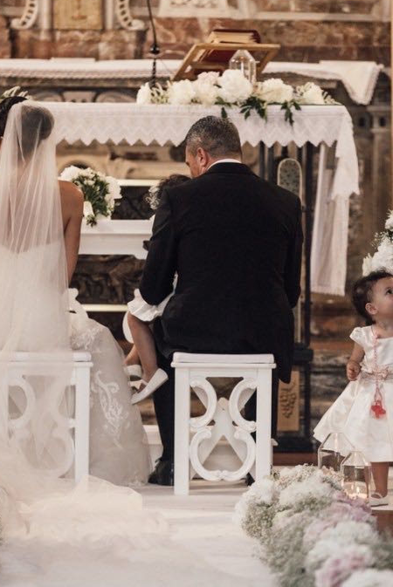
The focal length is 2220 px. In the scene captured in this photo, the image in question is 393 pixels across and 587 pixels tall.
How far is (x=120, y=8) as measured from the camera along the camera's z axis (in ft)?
58.0

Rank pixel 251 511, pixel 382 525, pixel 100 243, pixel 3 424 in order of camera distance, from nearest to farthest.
pixel 382 525, pixel 251 511, pixel 3 424, pixel 100 243

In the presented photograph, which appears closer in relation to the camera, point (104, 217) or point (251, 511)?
point (251, 511)

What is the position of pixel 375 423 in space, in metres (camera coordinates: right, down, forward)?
(0.73, 0.53, 9.06)

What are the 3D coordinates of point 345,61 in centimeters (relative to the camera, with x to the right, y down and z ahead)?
(119, -185, 1768)

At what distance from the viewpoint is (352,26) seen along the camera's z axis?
17.9 meters

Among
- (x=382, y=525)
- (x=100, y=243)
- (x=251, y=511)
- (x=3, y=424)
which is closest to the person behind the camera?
(x=382, y=525)

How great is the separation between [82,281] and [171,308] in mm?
5961

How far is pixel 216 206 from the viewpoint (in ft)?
31.0

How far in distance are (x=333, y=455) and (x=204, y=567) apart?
632 mm

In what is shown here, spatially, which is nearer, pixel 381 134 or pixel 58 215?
pixel 58 215

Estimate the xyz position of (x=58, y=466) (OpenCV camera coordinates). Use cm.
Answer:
(-57, 71, 915)

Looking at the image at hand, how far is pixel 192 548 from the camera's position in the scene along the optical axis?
7.17 metres

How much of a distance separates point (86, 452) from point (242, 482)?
38.3 inches

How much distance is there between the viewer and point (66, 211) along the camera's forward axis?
9.63 meters

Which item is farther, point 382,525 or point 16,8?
point 16,8

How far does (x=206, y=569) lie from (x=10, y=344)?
113 inches

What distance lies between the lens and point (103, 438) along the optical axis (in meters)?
9.64

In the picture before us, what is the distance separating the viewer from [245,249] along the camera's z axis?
9.45 meters

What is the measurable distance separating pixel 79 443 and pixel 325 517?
3380mm

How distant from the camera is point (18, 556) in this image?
6.76m

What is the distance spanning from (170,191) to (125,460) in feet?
3.93

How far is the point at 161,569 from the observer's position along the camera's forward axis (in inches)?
256
